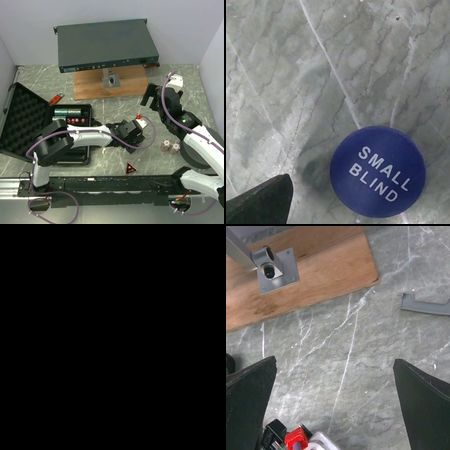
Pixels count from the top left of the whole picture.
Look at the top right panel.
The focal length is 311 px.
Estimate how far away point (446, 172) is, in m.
0.156
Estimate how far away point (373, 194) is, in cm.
15.8
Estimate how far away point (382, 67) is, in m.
0.145
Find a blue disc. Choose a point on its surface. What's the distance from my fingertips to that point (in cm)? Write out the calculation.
Where the fingertips would meet: pixel (369, 183), depth: about 14.9 cm
Blue disc: pixel (377, 172), depth: about 15.5 cm
Forward = object depth - fingertip depth = 15.5 - 14.9 = 0.6 cm
Right of the fingertips: about 0.4 cm
Down from the fingertips: about -0.5 cm
Straight-line distance = sqrt(forward^2 + right^2 + down^2) = sqrt(0.6^2 + 0.4^2 + (-0.5)^2) = 0.9 cm
